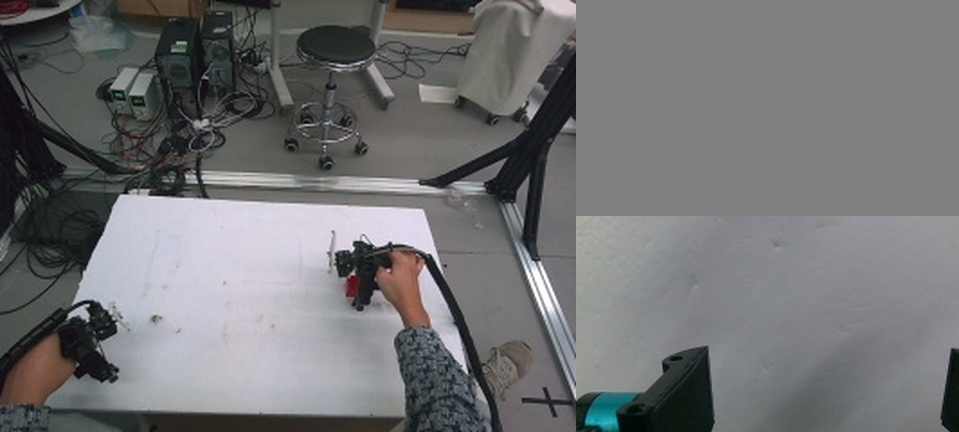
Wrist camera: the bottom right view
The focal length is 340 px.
Q1. is the white table at <839, 283> further away than 0.19 m from cam
Return a boolean.
A1. false

Q2. Next, the distance between the spot at pixel <816, 409> and the white table at <839, 283>. Measure in m. Number only.
A2. 0.055

Q3. Quick check: how far is the spot at pixel <593, 235> from the spot at pixel <607, 233>? Measure in m. Number only.
A3. 0.006

Q4. How much distance separates the camera from the spot at pixel <607, 233>? Measure in m. Number only.
A4. 0.141

Q5. Depth estimate for the spot at pixel <865, 279>, please. Measure in m. Number only.
A5. 0.132

Q6. What's the depth of the spot at pixel <700, 306> in this frame? Measure in m. Number only.
A6. 0.141

